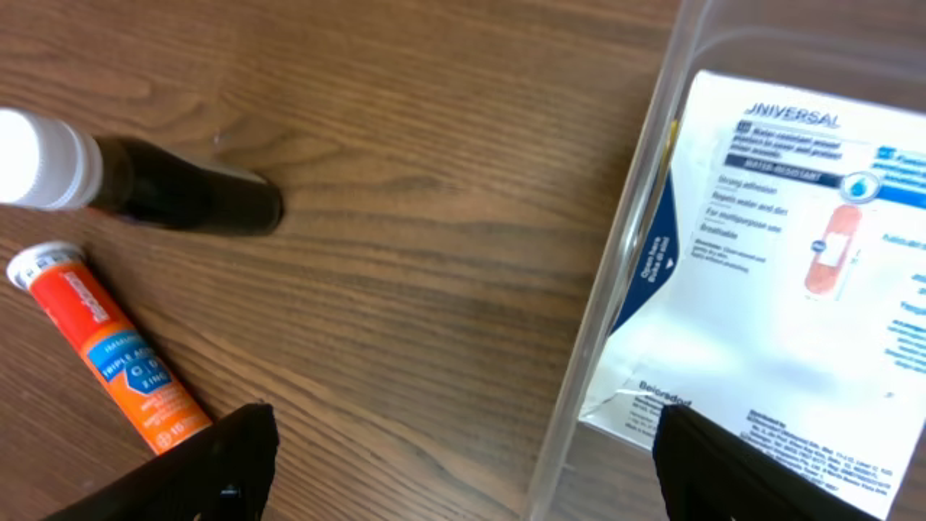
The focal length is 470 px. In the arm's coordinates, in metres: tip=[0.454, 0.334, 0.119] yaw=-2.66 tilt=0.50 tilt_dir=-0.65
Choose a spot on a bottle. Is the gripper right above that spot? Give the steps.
Bottle: pixel (73, 171)
Going straight down, the gripper lands at: (520, 339)
Error right in the picture ≈ -0.136 m
Error up in the picture ≈ 0.064 m
Picture right, in the arm's axes = (cos(yaw), sin(yaw)) = (cos(-2.66), sin(-2.66)) = (-0.886, -0.463)
Picture up, in the arm's axes = (-sin(yaw), cos(yaw)) = (0.463, -0.886)
Move = error right × picture right + error up × picture up = -0.136 × (-0.886, -0.463) + 0.064 × (0.463, -0.886) = (0.150, 0.006) m
New position = tip + move = (0.454, 0.334) + (0.150, 0.006) = (0.604, 0.340) m
Length of the move = √(0.150² + 0.006²) = 0.150 m
Lined up (within 0.02 m)? 0.150 ≥ 0.02, so no
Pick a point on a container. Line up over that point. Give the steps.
Container: pixel (834, 49)
Going straight down, the gripper lands at: (520, 339)
Error right in the picture ≈ 0.127 m
Error up in the picture ≈ 0.121 m
Picture right, in the arm's axes = (cos(yaw), sin(yaw)) = (cos(-2.66), sin(-2.66)) = (-0.886, -0.463)
Picture up, in the arm's axes = (-sin(yaw), cos(yaw)) = (0.463, -0.886)
Move = error right × picture right + error up × picture up = 0.127 × (-0.886, -0.463) + 0.121 × (0.463, -0.886) = (-0.056, -0.166) m
New position = tip + move = (0.454, 0.334) + (-0.056, -0.166) = (0.398, 0.168) m
Length of the move = √((-0.056)² + (-0.166)²) = 0.175 m
Lined up to begin with (within 0.02 m)? 0.175 ≥ 0.02, so no
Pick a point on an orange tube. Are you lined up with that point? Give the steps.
Orange tube: pixel (47, 269)
Going straight down, the gripper lands at: (520, 339)
Error right in the picture ≈ -0.252 m
Error up in the picture ≈ 0.030 m
Picture right, in the arm's axes = (cos(yaw), sin(yaw)) = (cos(-2.66), sin(-2.66)) = (-0.886, -0.463)
Picture up, in the arm's axes = (-sin(yaw), cos(yaw)) = (0.463, -0.886)
Move = error right × picture right + error up × picture up = -0.252 × (-0.886, -0.463) + 0.030 × (0.463, -0.886) = (0.237, 0.090) m
New position = tip + move = (0.454, 0.334) + (0.237, 0.090) = (0.691, 0.424) m
Length of the move = √(0.237² + 0.090²) = 0.254 m
Lined up (within 0.02 m)? 0.254 ≥ 0.02, so no
